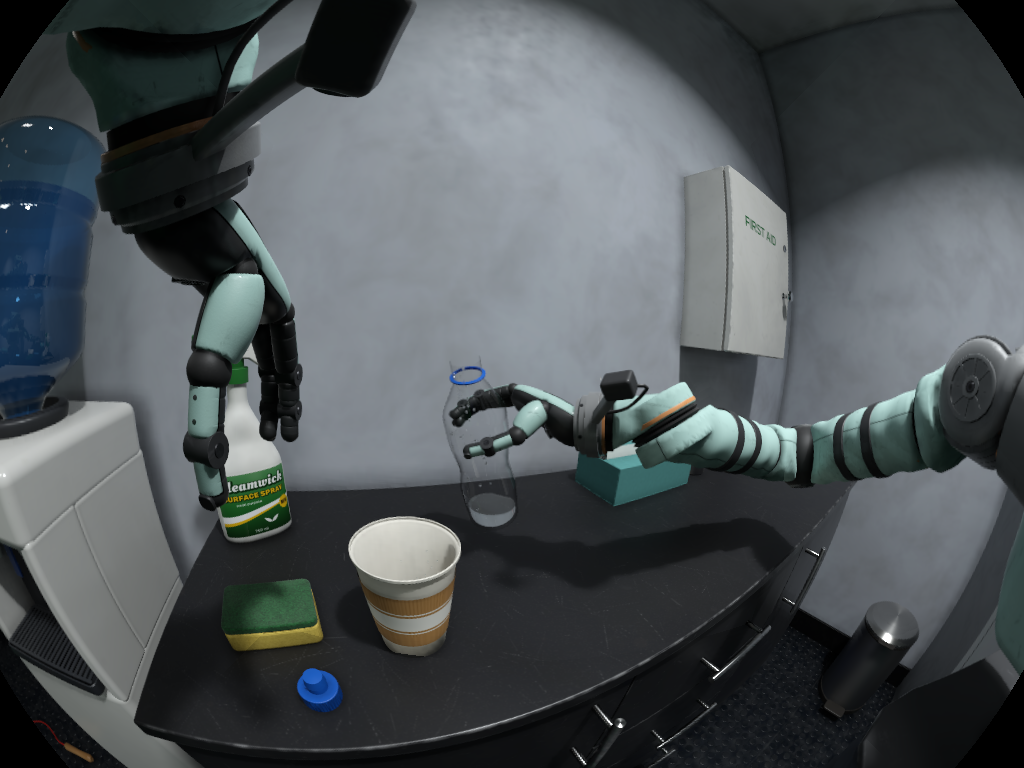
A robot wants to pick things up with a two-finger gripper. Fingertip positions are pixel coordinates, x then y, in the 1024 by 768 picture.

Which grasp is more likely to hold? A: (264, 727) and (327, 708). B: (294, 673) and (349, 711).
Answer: B

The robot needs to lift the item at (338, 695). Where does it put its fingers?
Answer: [[290, 703], [351, 683]]

